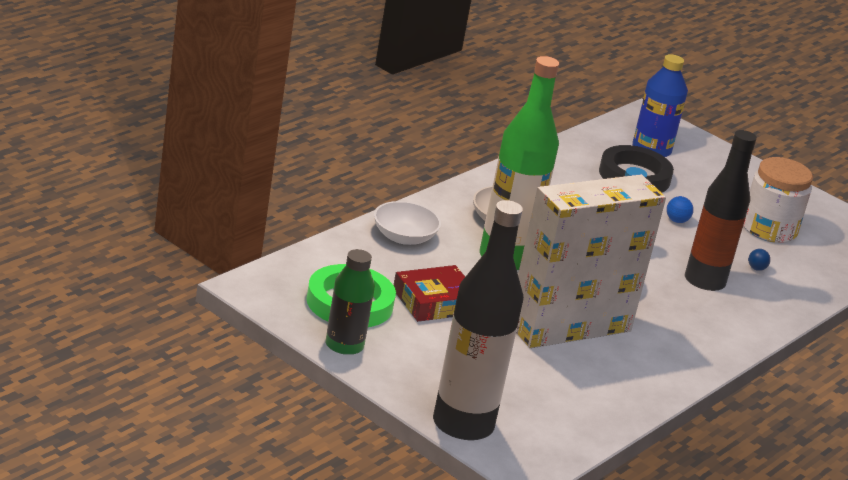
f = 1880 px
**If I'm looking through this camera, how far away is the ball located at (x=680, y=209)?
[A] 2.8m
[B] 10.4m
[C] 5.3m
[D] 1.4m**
A

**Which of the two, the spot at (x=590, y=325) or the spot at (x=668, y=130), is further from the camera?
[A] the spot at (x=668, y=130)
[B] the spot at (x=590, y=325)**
A

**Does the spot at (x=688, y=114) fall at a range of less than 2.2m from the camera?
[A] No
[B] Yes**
A

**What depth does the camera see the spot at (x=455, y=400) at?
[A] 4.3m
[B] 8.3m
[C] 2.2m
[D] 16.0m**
C

